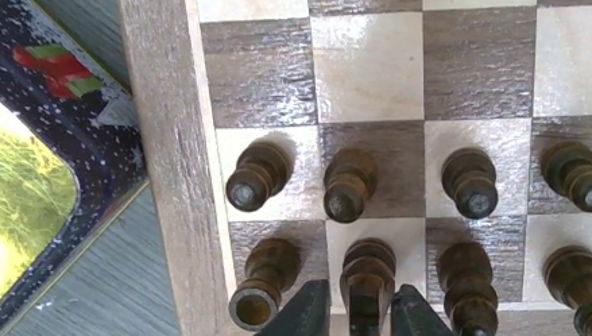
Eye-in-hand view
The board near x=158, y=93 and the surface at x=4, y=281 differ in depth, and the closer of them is the board near x=158, y=93.
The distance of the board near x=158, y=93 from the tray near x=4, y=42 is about 4.0 cm.
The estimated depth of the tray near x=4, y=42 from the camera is 16.9 cm.
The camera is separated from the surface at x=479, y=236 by 17.3 cm.
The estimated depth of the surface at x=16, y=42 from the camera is 17.4 cm.
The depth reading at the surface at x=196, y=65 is 17.3 cm.
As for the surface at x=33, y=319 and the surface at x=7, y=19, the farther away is the surface at x=33, y=319.
